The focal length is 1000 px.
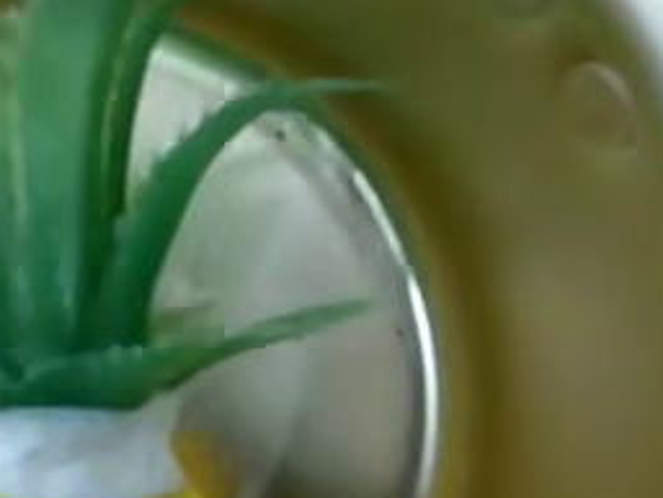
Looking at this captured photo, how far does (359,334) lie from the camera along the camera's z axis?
15.6cm

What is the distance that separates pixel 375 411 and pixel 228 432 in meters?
0.023

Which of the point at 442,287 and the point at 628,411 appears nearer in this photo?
the point at 628,411

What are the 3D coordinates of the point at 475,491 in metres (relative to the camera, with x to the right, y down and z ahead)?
(0.021, 0.035, 0.149)

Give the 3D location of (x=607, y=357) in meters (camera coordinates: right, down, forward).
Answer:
(0.029, 0.012, 0.114)

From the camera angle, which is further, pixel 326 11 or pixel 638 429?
pixel 326 11

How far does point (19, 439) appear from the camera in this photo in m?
0.093

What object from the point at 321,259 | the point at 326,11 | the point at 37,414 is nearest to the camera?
the point at 37,414

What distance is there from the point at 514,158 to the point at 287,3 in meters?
0.038

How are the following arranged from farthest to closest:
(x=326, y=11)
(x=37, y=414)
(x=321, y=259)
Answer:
1. (x=321, y=259)
2. (x=326, y=11)
3. (x=37, y=414)

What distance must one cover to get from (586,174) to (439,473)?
6.2 cm

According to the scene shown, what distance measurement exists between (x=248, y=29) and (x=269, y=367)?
5.1cm

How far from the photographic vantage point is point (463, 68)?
11.9cm

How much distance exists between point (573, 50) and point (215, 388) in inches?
3.04

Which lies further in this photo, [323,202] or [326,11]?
[323,202]

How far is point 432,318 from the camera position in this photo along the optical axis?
15.3 centimetres

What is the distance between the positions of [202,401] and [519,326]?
0.050m

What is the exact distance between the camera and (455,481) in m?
0.152

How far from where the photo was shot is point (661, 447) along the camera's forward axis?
0.342ft

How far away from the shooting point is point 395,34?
0.125 meters

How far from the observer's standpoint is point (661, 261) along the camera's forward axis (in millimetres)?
101

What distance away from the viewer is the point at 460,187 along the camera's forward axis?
135 millimetres

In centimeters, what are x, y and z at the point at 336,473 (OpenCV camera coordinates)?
(0.1, 3.5, 15.5)
